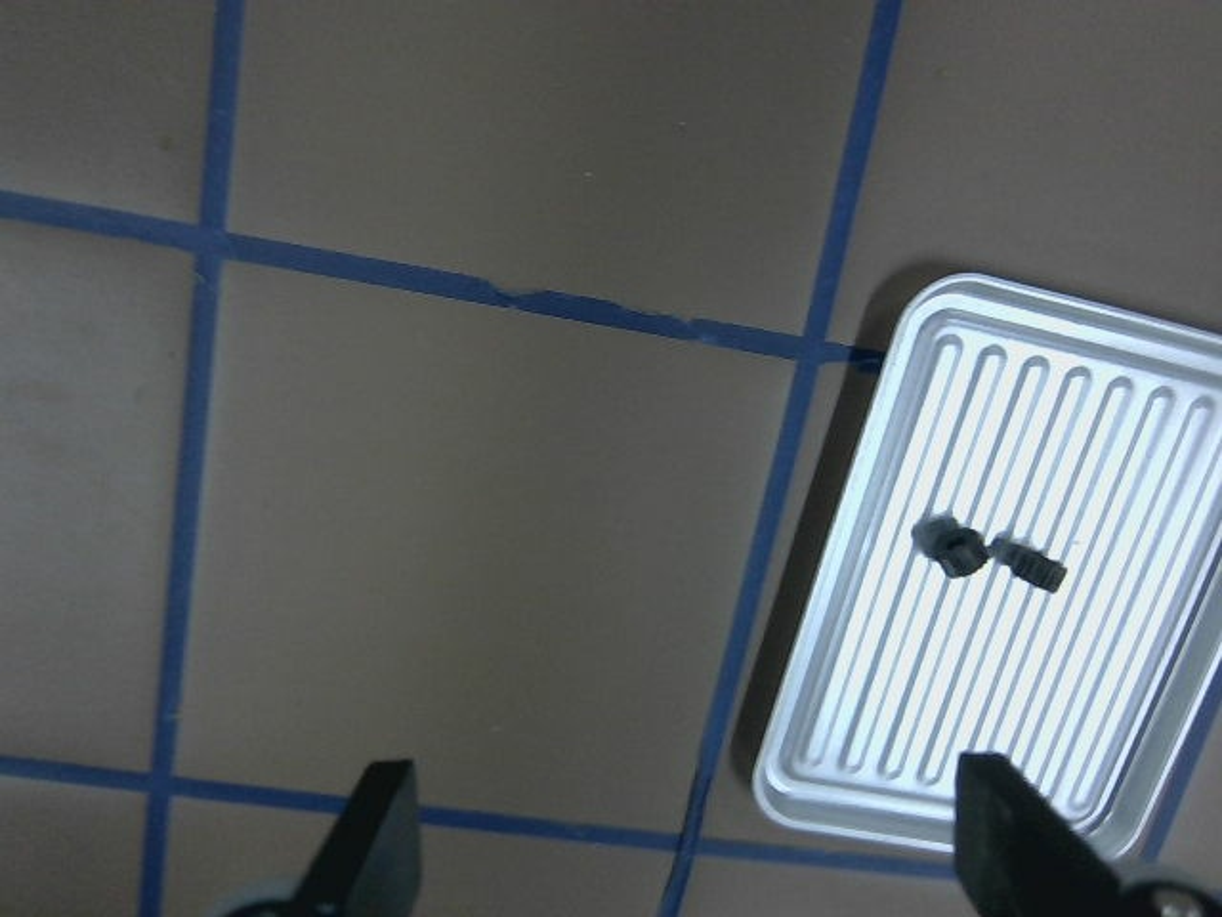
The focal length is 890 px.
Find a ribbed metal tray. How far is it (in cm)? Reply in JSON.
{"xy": [1045, 419], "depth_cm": 38.1}
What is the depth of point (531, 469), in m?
0.372
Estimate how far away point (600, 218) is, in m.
0.347
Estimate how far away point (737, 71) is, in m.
0.337
